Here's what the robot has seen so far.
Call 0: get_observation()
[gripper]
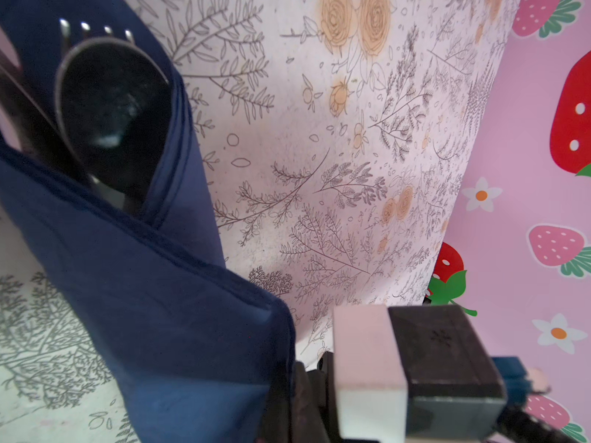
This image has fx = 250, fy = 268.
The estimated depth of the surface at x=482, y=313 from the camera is 0.508 meters.
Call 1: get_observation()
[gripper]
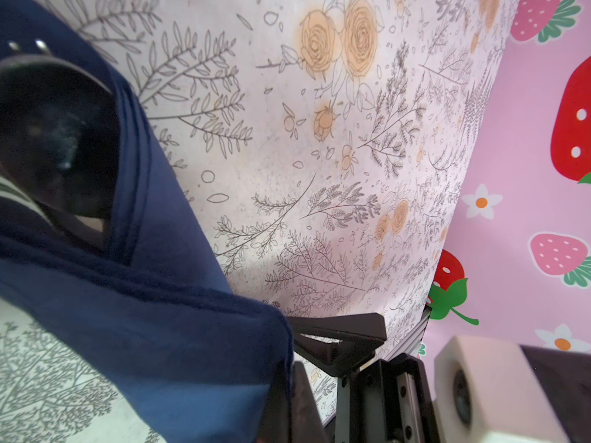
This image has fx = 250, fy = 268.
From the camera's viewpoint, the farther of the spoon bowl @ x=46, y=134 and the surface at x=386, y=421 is the surface at x=386, y=421.
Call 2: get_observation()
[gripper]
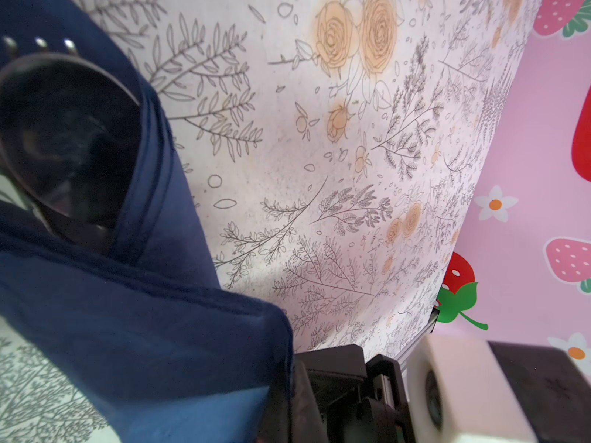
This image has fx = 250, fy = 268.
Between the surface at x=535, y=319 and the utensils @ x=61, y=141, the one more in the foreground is the utensils @ x=61, y=141.
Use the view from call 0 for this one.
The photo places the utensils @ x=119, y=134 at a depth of 0.081 meters.
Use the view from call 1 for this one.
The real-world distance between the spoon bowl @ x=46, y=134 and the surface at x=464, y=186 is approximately 0.592 meters.
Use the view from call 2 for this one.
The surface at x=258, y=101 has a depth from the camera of 0.113 meters.
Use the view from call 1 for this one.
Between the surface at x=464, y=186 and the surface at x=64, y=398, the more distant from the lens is the surface at x=464, y=186.
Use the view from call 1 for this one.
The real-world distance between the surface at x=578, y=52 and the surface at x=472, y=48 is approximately 0.232 meters.
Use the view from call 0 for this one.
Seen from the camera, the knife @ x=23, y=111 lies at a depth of 0.068 meters.
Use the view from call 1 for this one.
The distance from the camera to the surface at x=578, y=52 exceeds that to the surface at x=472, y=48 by 0.085 meters.
